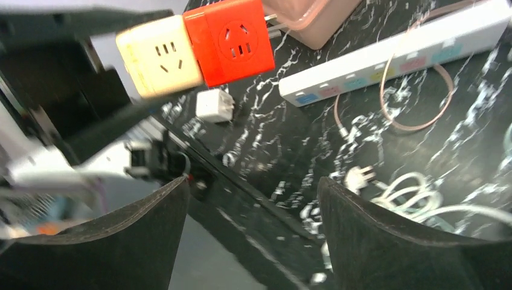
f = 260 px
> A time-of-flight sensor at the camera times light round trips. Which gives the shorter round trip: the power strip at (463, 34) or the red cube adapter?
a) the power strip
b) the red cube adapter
b
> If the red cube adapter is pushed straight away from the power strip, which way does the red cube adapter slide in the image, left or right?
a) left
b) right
a
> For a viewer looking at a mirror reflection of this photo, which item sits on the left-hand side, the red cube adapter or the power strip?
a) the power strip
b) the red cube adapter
a
